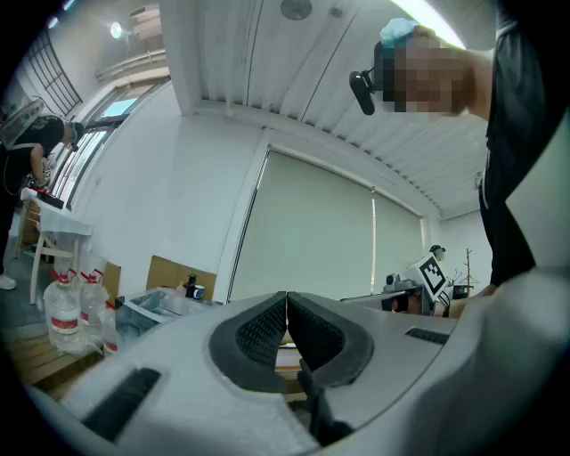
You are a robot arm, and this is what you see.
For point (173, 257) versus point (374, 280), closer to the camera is point (173, 257).
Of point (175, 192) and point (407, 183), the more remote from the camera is point (407, 183).
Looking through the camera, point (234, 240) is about 1.07 m away.
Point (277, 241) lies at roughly 1.38 m from the camera.
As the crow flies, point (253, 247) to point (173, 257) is 0.73 m.
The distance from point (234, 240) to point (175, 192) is 0.77 m.
